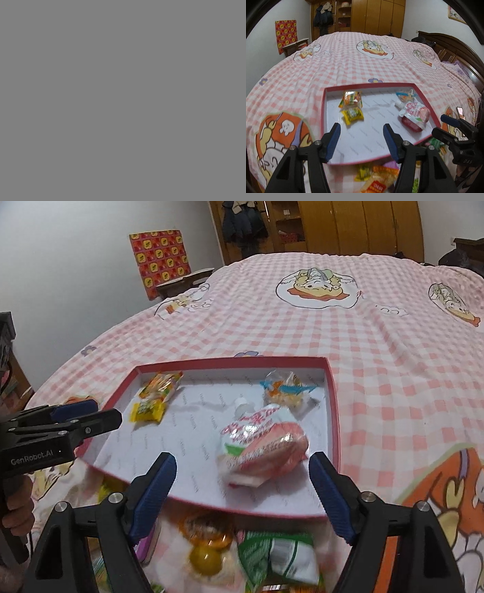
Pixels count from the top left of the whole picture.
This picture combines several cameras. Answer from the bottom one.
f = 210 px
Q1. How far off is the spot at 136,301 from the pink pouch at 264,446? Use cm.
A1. Approx. 215.7 cm

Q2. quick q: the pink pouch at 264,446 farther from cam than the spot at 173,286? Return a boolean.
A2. False

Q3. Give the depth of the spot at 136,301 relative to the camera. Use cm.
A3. Approx. 174.5 cm

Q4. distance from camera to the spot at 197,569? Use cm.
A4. Approx. 12.1 cm

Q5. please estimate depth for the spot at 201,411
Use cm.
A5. Approx. 24.5 cm

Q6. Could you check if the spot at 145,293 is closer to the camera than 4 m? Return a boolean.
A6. True

